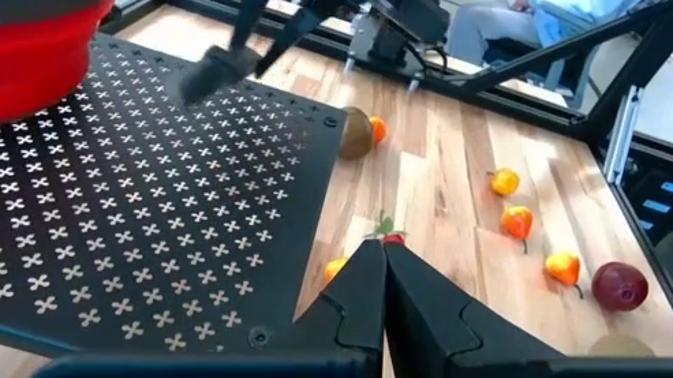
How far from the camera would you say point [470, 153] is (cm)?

61.2 cm

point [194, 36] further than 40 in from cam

no

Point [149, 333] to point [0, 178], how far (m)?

0.106 m

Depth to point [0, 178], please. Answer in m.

0.197 m

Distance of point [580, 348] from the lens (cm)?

39.6 cm

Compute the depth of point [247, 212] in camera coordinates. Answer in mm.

222 mm

